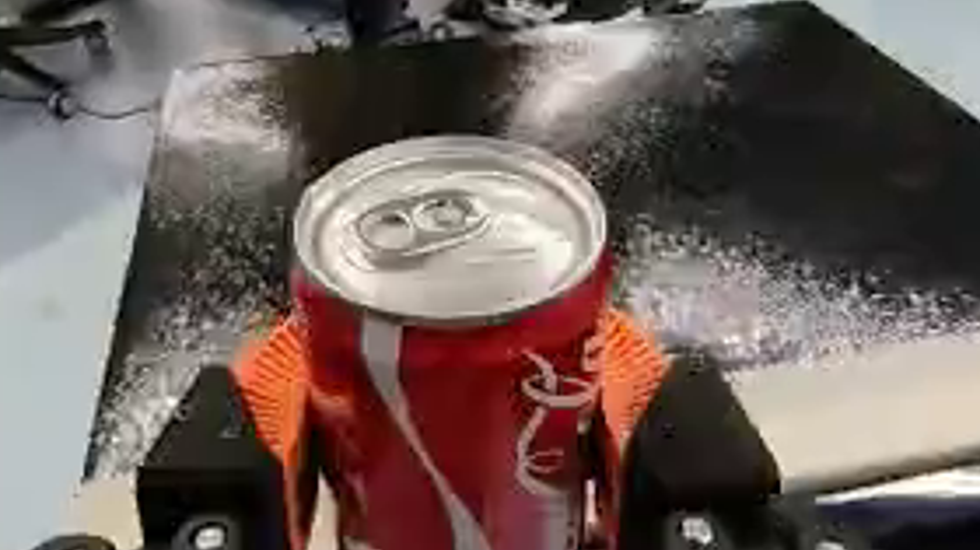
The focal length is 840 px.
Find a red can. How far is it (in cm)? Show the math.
Location: (481, 506)
Edges: (313, 406), (593, 406)
Span in pixels = 593 - 313 = 280 px
Actual span: about 5.0 cm
Depth = focal length * actual span / span in pixels = 840 * 5.0 / 280 = 15.0 cm
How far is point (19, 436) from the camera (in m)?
1.317
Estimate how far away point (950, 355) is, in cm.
32.5
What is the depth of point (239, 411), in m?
0.150
